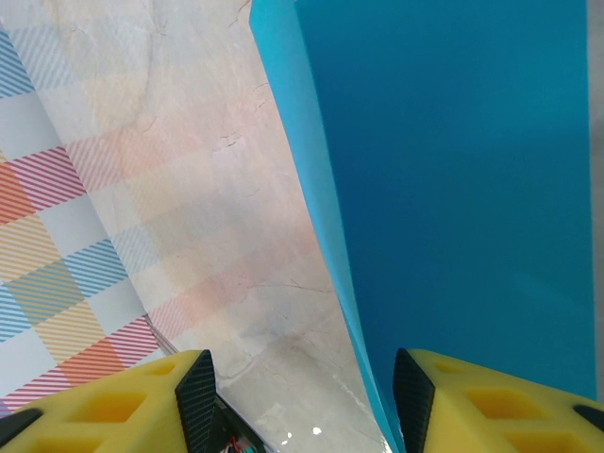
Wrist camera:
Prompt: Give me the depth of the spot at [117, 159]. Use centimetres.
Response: I'd say 36.0 cm.

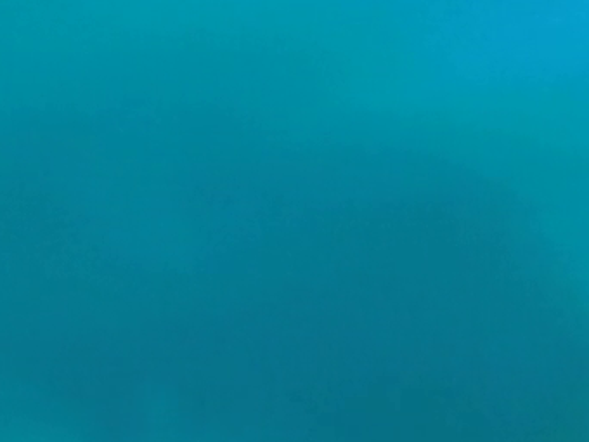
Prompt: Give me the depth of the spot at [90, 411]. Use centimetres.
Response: I'd say 9.3 cm.

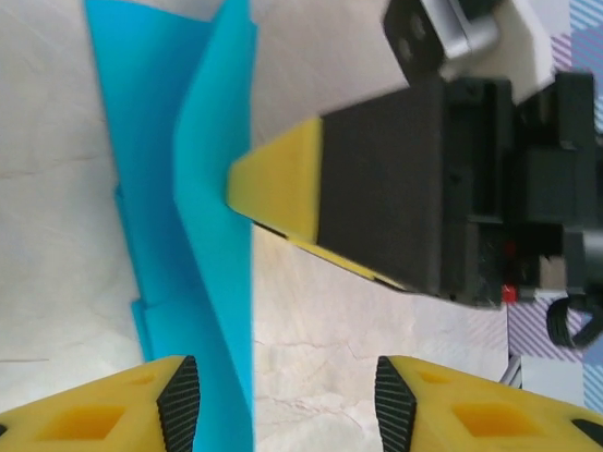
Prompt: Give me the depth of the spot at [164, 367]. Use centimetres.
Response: I'd say 8.2 cm.

